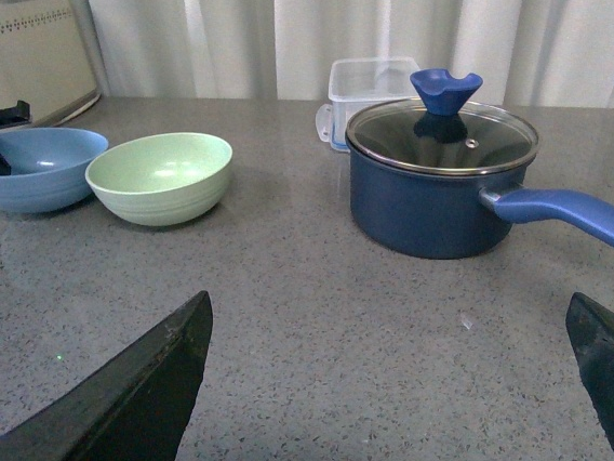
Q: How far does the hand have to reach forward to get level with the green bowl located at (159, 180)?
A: 34.8 centimeters.
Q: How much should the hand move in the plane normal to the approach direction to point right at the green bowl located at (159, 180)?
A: Left 21.6 centimeters and down 14.2 centimeters.
